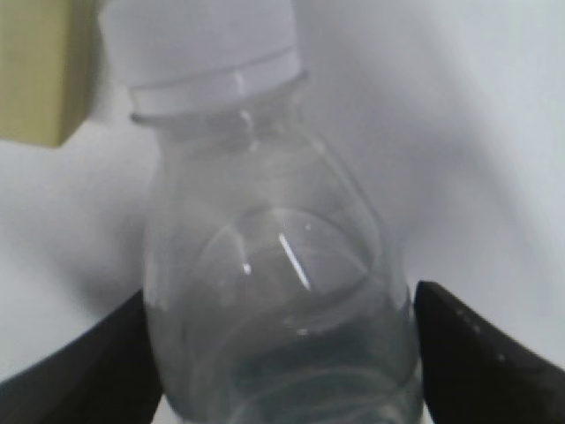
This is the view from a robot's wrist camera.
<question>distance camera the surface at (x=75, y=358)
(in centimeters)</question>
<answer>8.0 centimeters</answer>
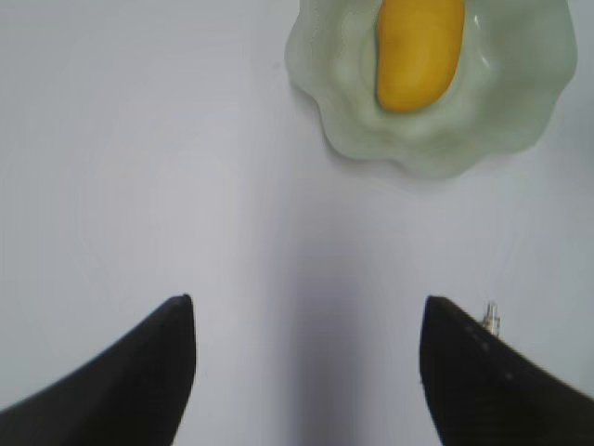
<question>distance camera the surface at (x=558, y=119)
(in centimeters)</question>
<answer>38.2 centimeters</answer>
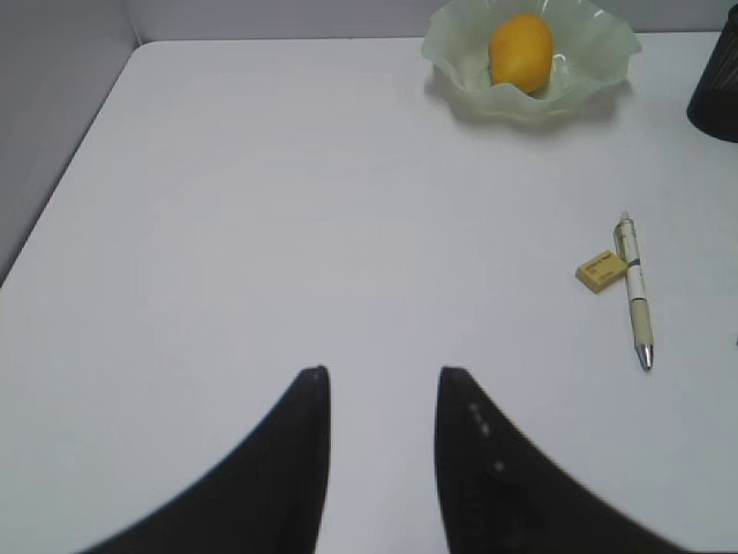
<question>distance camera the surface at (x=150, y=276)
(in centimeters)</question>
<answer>45.2 centimeters</answer>
